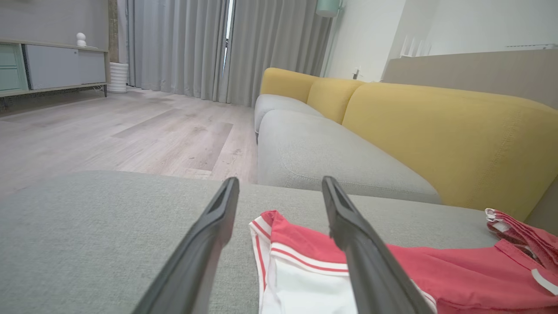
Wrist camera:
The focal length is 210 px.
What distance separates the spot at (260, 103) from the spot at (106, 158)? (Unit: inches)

The distance from the spot at (260, 103) to the spot at (106, 158) is 52.5 inches.

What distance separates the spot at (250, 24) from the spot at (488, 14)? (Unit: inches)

The distance from the spot at (250, 24) to the spot at (488, 14) is 110.3 inches.

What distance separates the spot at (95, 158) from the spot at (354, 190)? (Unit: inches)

The distance from the spot at (95, 158) to the spot at (354, 190) is 50.3 inches.

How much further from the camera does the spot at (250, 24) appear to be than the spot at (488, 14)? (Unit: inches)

In this image, the spot at (250, 24) is behind the spot at (488, 14) by roughly 75.7 inches.

